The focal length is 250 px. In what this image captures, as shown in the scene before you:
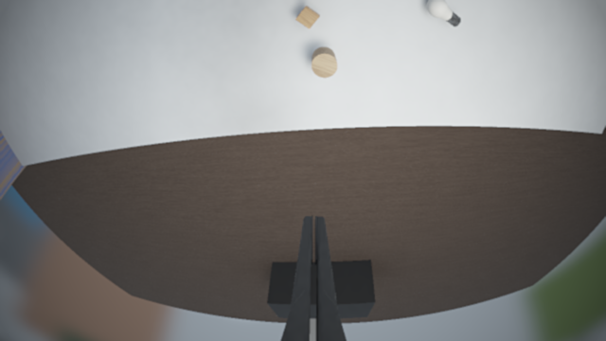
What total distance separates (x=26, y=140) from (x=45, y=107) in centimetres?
25.9

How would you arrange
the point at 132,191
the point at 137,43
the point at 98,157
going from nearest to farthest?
1. the point at 137,43
2. the point at 98,157
3. the point at 132,191

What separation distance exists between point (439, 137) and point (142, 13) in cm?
125.0

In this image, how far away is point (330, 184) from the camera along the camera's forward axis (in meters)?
1.356

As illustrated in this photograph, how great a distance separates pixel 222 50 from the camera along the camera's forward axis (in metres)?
0.296

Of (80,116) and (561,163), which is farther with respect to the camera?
(561,163)

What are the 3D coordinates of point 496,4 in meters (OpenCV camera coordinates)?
(0.267, -0.229, 0.210)

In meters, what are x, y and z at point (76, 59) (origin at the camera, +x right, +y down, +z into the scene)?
(-0.412, -0.202, 0.280)

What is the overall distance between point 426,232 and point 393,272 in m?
0.710

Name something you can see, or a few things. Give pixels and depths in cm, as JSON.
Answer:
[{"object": "bulb", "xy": [443, 11], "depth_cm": 21.7}, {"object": "cube", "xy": [308, 17], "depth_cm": 24.8}, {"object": "cylinder", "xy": [324, 62], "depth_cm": 27.2}]

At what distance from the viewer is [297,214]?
155.7 centimetres

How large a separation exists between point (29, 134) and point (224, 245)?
169.1 centimetres

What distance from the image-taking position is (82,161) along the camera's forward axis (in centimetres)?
134.5

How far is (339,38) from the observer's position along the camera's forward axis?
0.922 feet

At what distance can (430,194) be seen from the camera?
1382 millimetres

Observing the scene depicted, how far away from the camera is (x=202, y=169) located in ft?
4.356

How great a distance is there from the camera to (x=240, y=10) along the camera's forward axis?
25.9cm

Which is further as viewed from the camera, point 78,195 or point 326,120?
point 78,195
